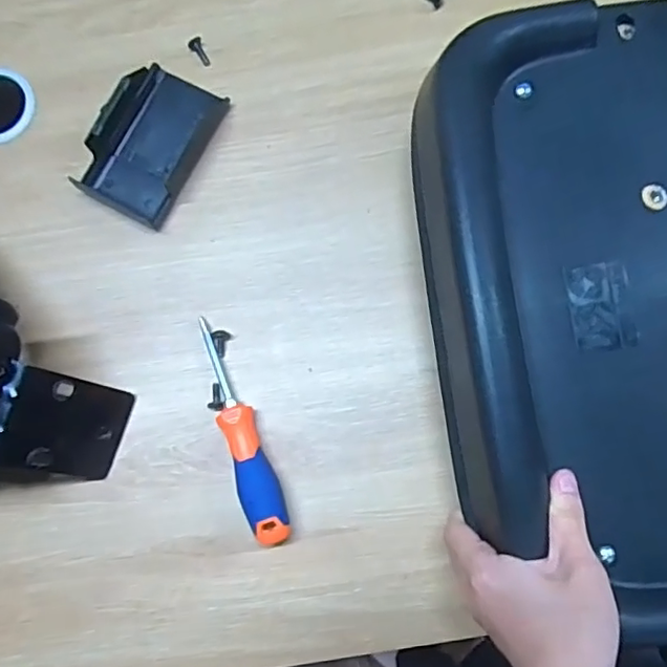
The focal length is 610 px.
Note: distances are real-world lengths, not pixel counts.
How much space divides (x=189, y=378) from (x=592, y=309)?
302mm

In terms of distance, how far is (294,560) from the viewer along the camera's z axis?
46.3cm

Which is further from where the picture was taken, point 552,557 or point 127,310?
point 127,310

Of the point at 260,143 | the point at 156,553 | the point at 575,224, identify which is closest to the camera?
the point at 575,224

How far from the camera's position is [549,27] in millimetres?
440

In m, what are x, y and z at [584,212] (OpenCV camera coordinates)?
(0.171, -0.082, 0.427)

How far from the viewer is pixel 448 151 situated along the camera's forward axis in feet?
1.310

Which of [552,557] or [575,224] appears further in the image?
[575,224]

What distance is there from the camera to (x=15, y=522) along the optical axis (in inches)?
18.87

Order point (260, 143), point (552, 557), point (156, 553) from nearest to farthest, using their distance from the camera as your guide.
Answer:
point (552, 557) < point (156, 553) < point (260, 143)

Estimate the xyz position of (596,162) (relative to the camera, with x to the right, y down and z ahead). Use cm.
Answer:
(18.2, -11.8, 43.6)

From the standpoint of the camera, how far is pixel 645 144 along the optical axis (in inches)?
17.22

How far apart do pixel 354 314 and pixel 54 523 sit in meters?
0.295

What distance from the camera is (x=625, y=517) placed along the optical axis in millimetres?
398

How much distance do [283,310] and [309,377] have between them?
0.059 metres

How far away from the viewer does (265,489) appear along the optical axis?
453mm

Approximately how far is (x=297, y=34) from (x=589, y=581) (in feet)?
1.572

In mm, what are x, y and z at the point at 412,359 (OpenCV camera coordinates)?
(62, 21, 485)

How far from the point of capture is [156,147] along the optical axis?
1.711ft

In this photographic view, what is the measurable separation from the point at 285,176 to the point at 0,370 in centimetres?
26.7

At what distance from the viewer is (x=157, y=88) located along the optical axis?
0.535 m

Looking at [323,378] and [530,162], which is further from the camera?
[323,378]

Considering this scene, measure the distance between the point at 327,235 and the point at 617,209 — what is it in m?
0.214
